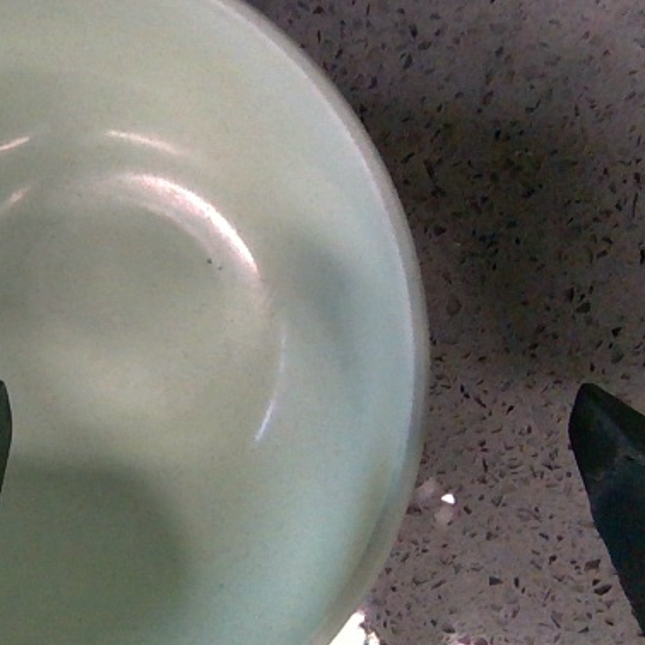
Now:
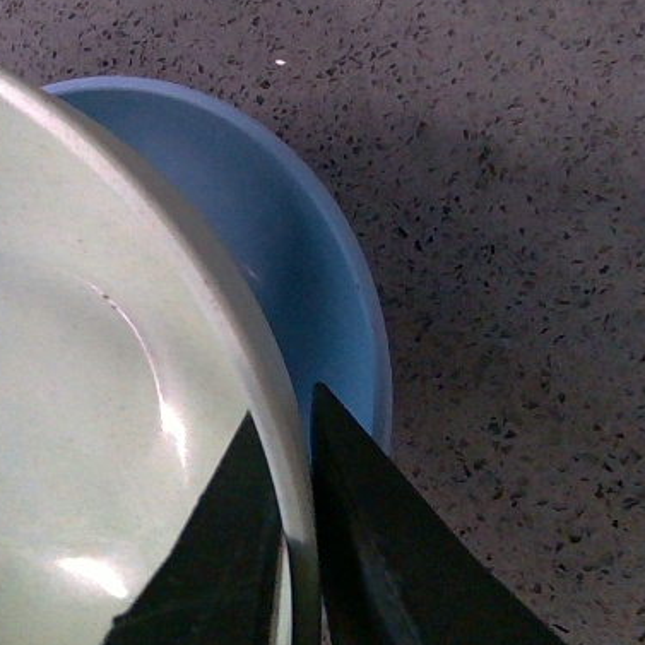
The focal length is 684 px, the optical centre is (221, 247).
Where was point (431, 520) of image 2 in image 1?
on the gripper
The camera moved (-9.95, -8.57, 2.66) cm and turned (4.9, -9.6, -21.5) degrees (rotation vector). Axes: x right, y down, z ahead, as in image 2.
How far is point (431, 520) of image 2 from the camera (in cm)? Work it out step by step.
Same point in image 1: it moves with the camera, so can't triangulate
Estimated depth ≈ 7.1 cm
